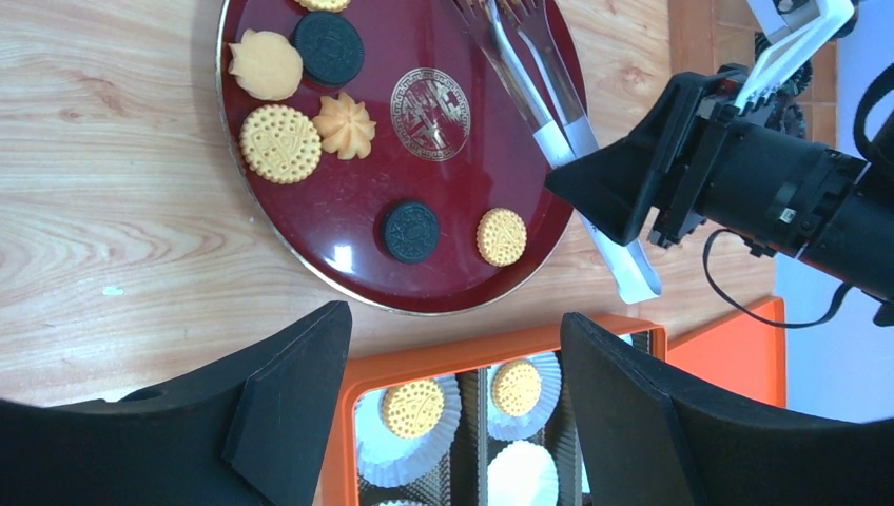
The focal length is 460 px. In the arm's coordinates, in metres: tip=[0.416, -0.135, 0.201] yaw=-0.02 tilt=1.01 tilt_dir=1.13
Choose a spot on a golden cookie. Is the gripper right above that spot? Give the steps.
Golden cookie: at (277, 136)
Spot straight below the gripper: (304, 286)
Gap right in the picture ≈ -0.023 m
Gap up in the picture ≈ 0.093 m
Picture right, in the arm's axes = (cos(yaw), sin(yaw)) = (cos(-0.02), sin(-0.02)) = (1.000, -0.020)
Picture up, in the arm's axes = (-sin(yaw), cos(yaw)) = (0.020, 1.000)
Move = gap right × picture right + gap up × picture up = -0.023 × (1.000, -0.020) + 0.093 × (0.020, 1.000) = (-0.021, 0.093) m
New position = tip + move = (0.416, -0.135) + (-0.021, 0.093) = (0.395, -0.042) m
Distance to move = √((-0.021)² + 0.093²) = 0.095 m
Lined up (within 0.02 m)? 0.095 ≥ 0.02, so no
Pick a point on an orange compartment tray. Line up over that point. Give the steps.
Orange compartment tray: at (380, 371)
Spot straight below the gripper: (304, 286)
Gap right in the picture ≈ 0.040 m
Gap up in the picture ≈ -0.054 m
Picture right, in the arm's axes = (cos(yaw), sin(yaw)) = (cos(-0.02), sin(-0.02)) = (1.000, -0.020)
Picture up, in the arm's axes = (-sin(yaw), cos(yaw)) = (0.020, 1.000)
Move = gap right × picture right + gap up × picture up = 0.040 × (1.000, -0.020) + (-0.054) × (0.020, 1.000) = (0.039, -0.055) m
New position = tip + move = (0.416, -0.135) + (0.039, -0.055) = (0.455, -0.190) m
Distance to move = √(0.039² + (-0.055)²) = 0.067 m
Lined up before moving (within 0.02 m)? 0.067 ≥ 0.02, so no
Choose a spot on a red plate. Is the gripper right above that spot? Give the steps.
Red plate: at (470, 169)
Spot straight below the gripper: (304, 286)
Gap right in the picture ≈ 0.129 m
Gap up in the picture ≈ 0.094 m
Picture right, in the arm's axes = (cos(yaw), sin(yaw)) = (cos(-0.02), sin(-0.02)) = (1.000, -0.020)
Picture up, in the arm's axes = (-sin(yaw), cos(yaw)) = (0.020, 1.000)
Move = gap right × picture right + gap up × picture up = 0.129 × (1.000, -0.020) + 0.094 × (0.020, 1.000) = (0.131, 0.091) m
New position = tip + move = (0.416, -0.135) + (0.131, 0.091) = (0.547, -0.044) m
Distance to move = √(0.131² + 0.091²) = 0.160 m
Lined up (within 0.02 m)? 0.160 ≥ 0.02, so no
